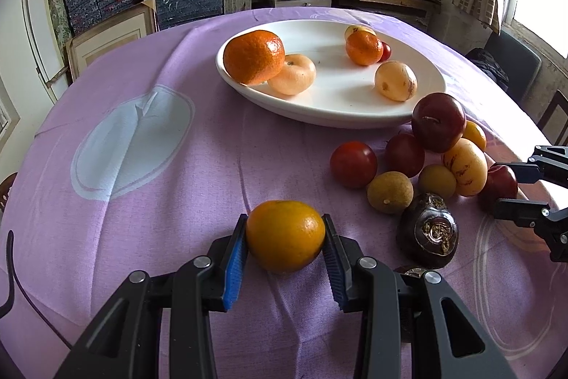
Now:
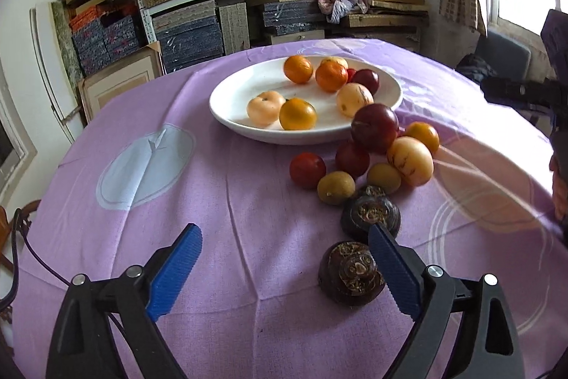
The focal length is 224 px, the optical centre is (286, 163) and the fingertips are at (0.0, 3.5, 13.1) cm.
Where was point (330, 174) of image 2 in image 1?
[385, 175]
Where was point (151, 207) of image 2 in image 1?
[137, 199]
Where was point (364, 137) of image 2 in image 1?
[430, 134]
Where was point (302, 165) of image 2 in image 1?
[349, 158]
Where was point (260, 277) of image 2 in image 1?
[300, 314]
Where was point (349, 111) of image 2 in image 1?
[392, 94]
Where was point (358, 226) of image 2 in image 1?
[422, 248]
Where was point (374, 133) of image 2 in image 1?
[442, 132]
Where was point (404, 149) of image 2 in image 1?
[466, 154]
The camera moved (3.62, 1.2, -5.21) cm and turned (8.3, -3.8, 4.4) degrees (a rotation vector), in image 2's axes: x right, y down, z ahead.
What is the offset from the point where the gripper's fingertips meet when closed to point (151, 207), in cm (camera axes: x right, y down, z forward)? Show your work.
Match in image 1: (137, 199)
Lens distortion: significant, but it mostly cancels in the depth
Without the rotation = (137, 199) rotated by (-8.3, 3.8, -4.4) degrees = (157, 242)
Disparity in y = 242 - 207 = 35 px
Pixels from centre = 242 - 163 = 79 px
Depth = (focal length · move down - pixels from centre · move ahead) / disparity = (224 · 1.2 - 79 · (-5.21)) / 35 = (268.8 - (-411.59)) / 35 = 680.39 / 35 = 19.4 cm
Right of the camera ≈ -13.6 cm
Down from the camera ≈ 4.4 cm
From the fingertips = (right, down, depth) - fingertips = (-13.6, 4.4, 19.4) - (0.0, 3.5, 13.1) = (-13.6, 0.9, 6.3) cm
If I closed now, would that point be between the fingertips? no
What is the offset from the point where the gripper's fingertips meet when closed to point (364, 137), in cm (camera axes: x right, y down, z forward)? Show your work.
Match in image 1: (430, 134)
Lens distortion: too large to triangulate
Estimated depth ≈ 16.4 cm
Right of the camera ≈ 6.0 cm
Down from the camera ≈ -2.1 cm
From the fingertips = (right, down, depth) - fingertips = (6.0, -2.1, 16.4) - (0.0, 3.5, 13.1) = (6.0, -5.6, 3.3) cm
If I closed now, would that point be between the fingertips? no
